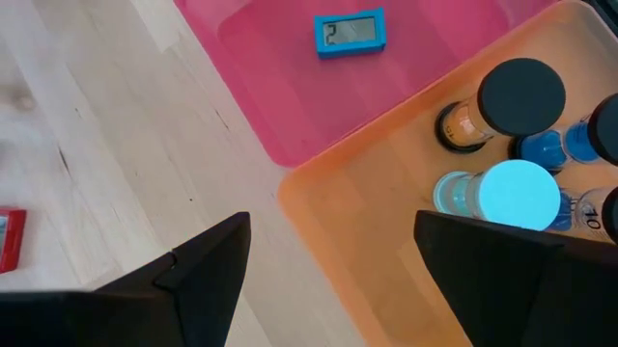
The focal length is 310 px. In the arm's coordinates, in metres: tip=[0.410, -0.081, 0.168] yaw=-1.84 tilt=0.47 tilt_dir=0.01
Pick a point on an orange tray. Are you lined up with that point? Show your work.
Orange tray: at (387, 240)
Where the gripper would land: (346, 211)
Error right in the picture ≈ 0.037 m
Error up in the picture ≈ -0.025 m
Picture right, in the arm's axes = (cos(yaw), sin(yaw)) = (cos(-1.84), sin(-1.84)) = (-0.266, -0.964)
Picture up, in the arm's axes = (-sin(yaw), cos(yaw)) = (0.964, -0.266)
Move = error right * picture right + error up * picture up = 0.037 * (-0.266, -0.964) + (-0.025) * (0.964, -0.266) = (-0.034, -0.029) m
Target = tip + move = (0.410, -0.081) + (-0.034, -0.029) = (0.376, -0.110) m
Distance to move = sqrt((-0.034)^2 + (-0.029)^2) = 0.045 m
Lined up (within 0.02 m)? 0.045 >= 0.02, so no
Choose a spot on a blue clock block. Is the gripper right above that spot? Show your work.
Blue clock block: at (350, 31)
Where the gripper would land: (346, 211)
Error right in the picture ≈ 0.005 m
Error up in the picture ≈ 0.163 m
Picture right, in the arm's axes = (cos(yaw), sin(yaw)) = (cos(-1.84), sin(-1.84)) = (-0.266, -0.964)
Picture up, in the arm's axes = (-sin(yaw), cos(yaw)) = (0.964, -0.266)
Move = error right * picture right + error up * picture up = 0.005 * (-0.266, -0.964) + 0.163 * (0.964, -0.266) = (0.156, -0.048) m
Target = tip + move = (0.410, -0.081) + (0.156, -0.048) = (0.566, -0.129) m
Distance to move = sqrt(0.156^2 + (-0.048)^2) = 0.163 m
Lined up (within 0.02 m)? 0.163 >= 0.02, so no
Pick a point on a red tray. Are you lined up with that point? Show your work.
Red tray: at (261, 58)
Where the gripper would land: (346, 211)
Error right in the picture ≈ -0.081 m
Error up in the picture ≈ 0.148 m
Picture right, in the arm's axes = (cos(yaw), sin(yaw)) = (cos(-1.84), sin(-1.84)) = (-0.266, -0.964)
Picture up, in the arm's axes = (-sin(yaw), cos(yaw)) = (0.964, -0.266)
Move = error right * picture right + error up * picture up = -0.081 * (-0.266, -0.964) + 0.148 * (0.964, -0.266) = (0.164, 0.039) m
Target = tip + move = (0.410, -0.081) + (0.164, 0.039) = (0.574, -0.042) m
Distance to move = sqrt(0.164^2 + 0.039^2) = 0.169 m
Lined up (within 0.02 m)? 0.169 >= 0.02, so no
